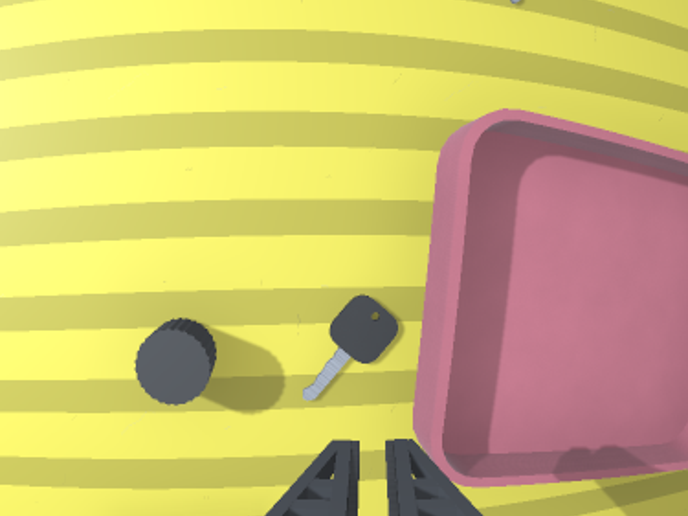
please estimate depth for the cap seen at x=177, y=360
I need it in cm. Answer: 21.1 centimetres, roughly.
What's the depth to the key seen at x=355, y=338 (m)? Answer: The depth is 0.248 metres.
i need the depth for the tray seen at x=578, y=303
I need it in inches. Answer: It's roughly 10.4 inches from the lens.
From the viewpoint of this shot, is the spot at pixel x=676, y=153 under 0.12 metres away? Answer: no
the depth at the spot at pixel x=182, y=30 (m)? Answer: Its depth is about 0.233 metres.
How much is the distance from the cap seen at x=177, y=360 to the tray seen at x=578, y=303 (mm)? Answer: About 197 millimetres.
